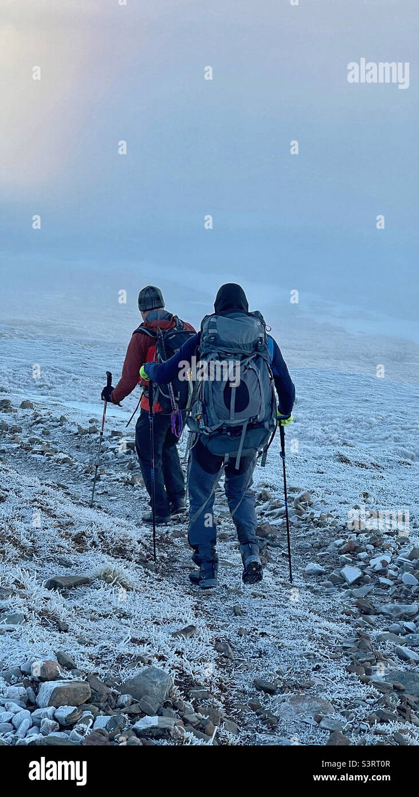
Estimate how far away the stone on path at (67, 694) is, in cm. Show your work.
Opposite edges: (36, 696), (91, 696)
True size ≈ 34.1 cm
Size in the image = 91 − 36 = 55 px
Focal length ≈ 570 px
Distance = focal length × true size ÷ size in the image = 570 × 34.1 ÷ 55 = 353.4 cm
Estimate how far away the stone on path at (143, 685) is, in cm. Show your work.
Opposite edges: (120, 686), (172, 686)
True size ≈ 36.3 cm
Size in the image = 172 − 120 = 52 px
Distance = focal length × true size ÷ size in the image = 570 × 36.3 ÷ 52 = 397.9 cm
